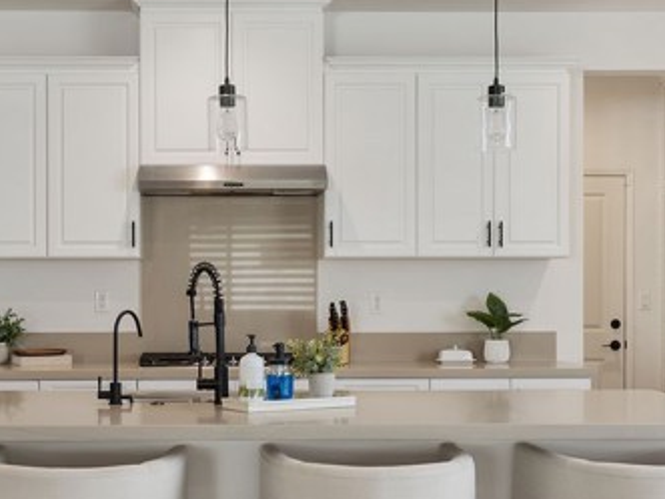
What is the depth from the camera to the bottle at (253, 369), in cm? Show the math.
Opposite edges: (252, 334), (251, 398)
Physical size across the view ≈ 20.3 cm
Apparent size = sqrt((252 - 251)^2 + (398 - 334)^2) = 64 px
Focal length ≈ 1140 px
Distance from the camera = focal length * physical size / apparent size = 1140 * 20.3 / 64 = 361.6 cm
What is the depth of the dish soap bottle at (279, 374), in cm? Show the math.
Opposite edges: (280, 342), (279, 400)
Physical size across the view ≈ 18.3 cm
Apparent size = sqrt((280 - 279)^2 + (400 - 342)^2) = 58 px
Distance from the camera = focal length * physical size / apparent size = 1140 * 18.3 / 58 = 359.7 cm
